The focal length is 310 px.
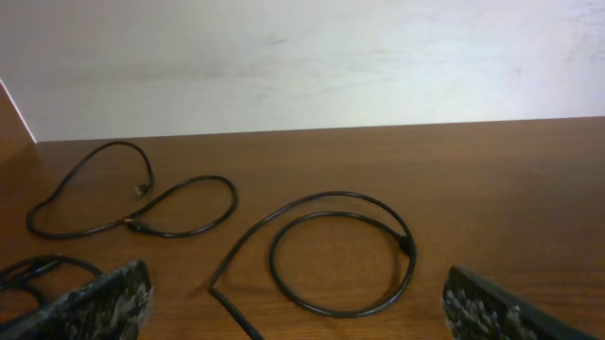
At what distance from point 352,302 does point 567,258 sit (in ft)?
0.758

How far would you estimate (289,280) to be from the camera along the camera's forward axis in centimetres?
30.3

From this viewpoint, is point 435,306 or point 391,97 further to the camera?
point 391,97

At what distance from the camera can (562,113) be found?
0.610 meters

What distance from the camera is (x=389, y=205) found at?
400mm

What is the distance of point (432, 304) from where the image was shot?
273mm

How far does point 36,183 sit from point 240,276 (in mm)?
415

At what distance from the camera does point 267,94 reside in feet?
1.926

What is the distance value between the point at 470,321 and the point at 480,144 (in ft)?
1.745

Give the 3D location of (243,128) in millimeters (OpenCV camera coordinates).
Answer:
(-122, -84, 621)

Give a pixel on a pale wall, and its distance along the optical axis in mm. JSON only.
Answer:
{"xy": [331, 57], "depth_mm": 554}

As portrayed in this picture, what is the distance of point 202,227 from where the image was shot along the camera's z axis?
0.374m

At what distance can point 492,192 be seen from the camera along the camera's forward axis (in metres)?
0.415

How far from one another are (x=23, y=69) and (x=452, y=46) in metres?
0.784

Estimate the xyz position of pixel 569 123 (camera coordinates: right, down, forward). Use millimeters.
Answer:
(519, -93, 593)

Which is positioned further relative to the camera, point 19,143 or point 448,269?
point 19,143

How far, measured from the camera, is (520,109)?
1.983 ft

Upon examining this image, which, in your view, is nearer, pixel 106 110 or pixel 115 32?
pixel 115 32
